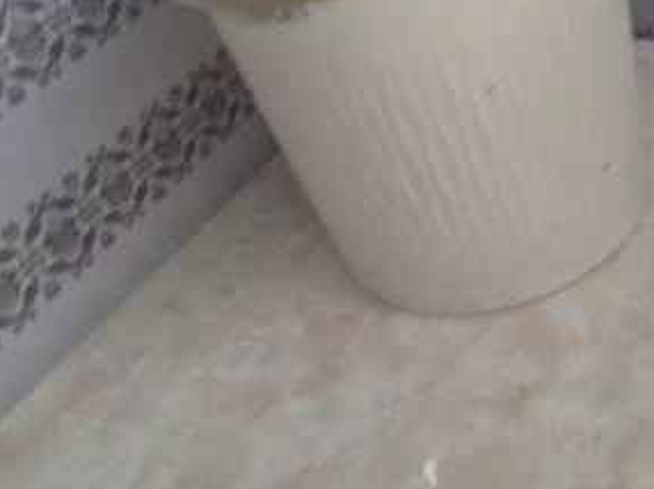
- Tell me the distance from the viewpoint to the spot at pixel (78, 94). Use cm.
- 68.0cm.
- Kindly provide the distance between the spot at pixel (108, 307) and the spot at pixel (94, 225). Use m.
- ~0.068m
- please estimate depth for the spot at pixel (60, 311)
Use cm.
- I'd estimate 69.3cm.
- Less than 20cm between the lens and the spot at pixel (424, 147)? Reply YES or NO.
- NO
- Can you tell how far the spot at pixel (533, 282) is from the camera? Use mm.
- Depth: 552mm.
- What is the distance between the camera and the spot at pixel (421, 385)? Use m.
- It's 0.534m away.
